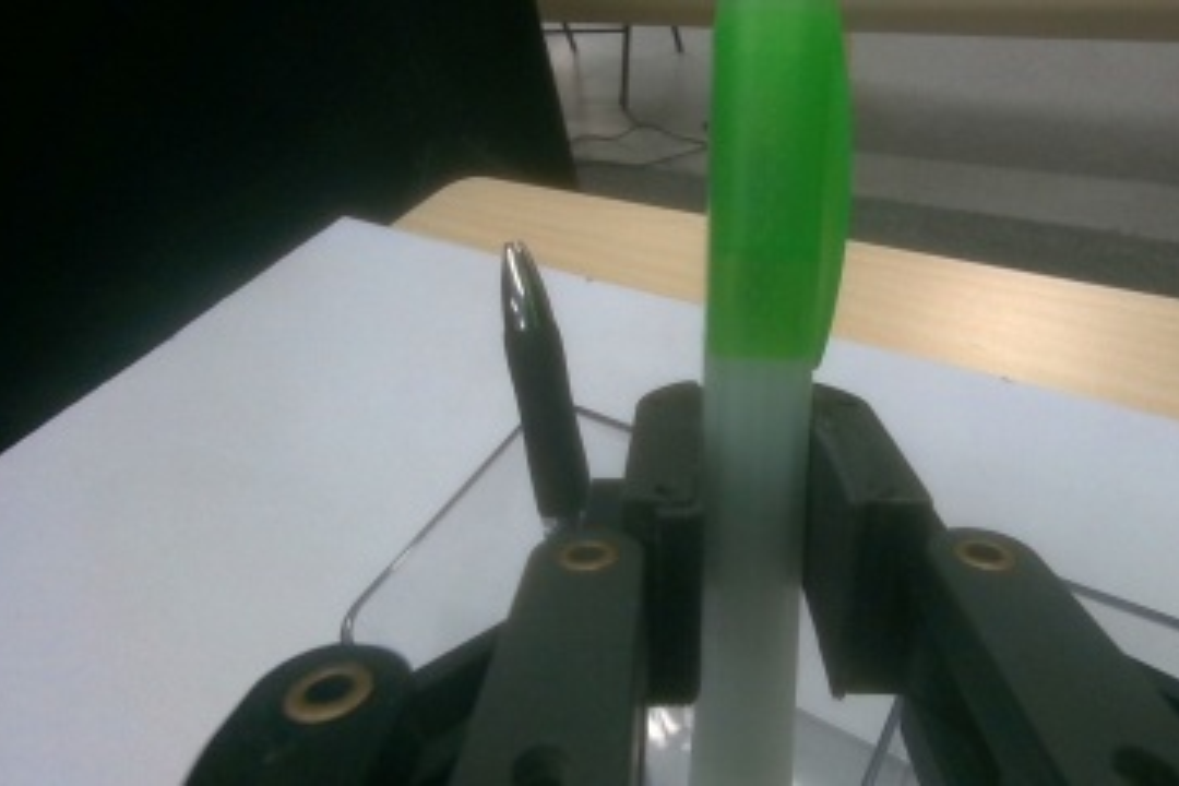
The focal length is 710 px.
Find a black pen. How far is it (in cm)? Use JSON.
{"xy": [538, 365], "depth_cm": 13.6}
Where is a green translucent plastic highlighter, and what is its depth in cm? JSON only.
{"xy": [784, 126], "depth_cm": 7.5}
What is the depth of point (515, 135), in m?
1.168
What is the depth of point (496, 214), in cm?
46.3
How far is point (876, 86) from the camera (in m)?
2.012
